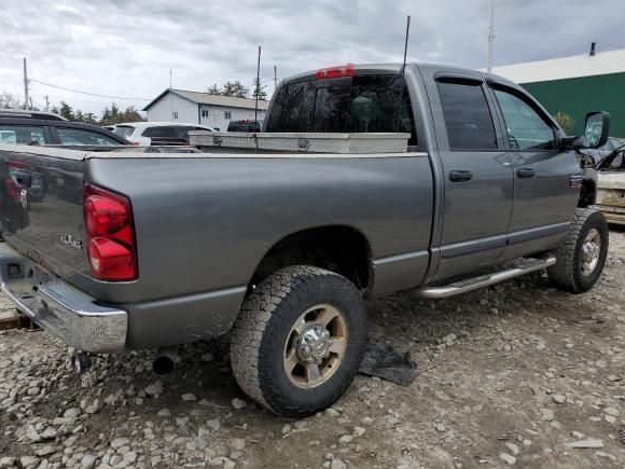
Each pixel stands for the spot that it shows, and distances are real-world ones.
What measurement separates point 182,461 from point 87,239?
112 centimetres

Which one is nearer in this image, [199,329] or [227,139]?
[199,329]

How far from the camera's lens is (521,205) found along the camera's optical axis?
3855 mm

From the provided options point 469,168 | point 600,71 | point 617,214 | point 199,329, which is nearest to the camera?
point 199,329

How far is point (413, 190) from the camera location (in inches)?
120

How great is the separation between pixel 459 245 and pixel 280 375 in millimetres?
1566

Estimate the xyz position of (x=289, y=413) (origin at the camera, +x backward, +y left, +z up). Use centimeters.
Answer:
(-263, 12, -92)

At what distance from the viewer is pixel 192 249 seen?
2176 mm

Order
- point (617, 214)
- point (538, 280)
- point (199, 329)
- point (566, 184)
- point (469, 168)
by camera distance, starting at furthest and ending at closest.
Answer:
point (617, 214)
point (538, 280)
point (566, 184)
point (469, 168)
point (199, 329)

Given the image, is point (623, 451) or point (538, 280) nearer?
point (623, 451)

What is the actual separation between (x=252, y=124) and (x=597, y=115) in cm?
309

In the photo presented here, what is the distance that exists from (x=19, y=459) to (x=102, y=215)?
1295 millimetres

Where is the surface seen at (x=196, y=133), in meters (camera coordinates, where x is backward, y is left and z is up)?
(-4.09, 0.92, 0.80)

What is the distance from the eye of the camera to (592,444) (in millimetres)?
2610

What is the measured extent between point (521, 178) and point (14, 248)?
338cm

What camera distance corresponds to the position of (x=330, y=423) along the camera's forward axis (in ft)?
8.96

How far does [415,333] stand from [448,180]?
1.32 meters

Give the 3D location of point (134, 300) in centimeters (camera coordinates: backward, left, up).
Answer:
(-209, 73, -27)

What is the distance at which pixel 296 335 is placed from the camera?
2.64 m

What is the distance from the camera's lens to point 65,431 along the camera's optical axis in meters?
2.57

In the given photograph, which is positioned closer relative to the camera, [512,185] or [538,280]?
[512,185]

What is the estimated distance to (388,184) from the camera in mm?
2914

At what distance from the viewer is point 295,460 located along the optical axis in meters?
2.42
